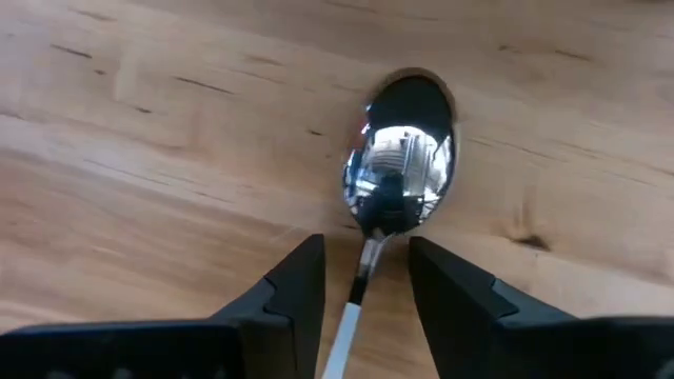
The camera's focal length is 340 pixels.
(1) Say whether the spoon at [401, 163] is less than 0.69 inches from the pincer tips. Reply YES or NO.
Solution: NO
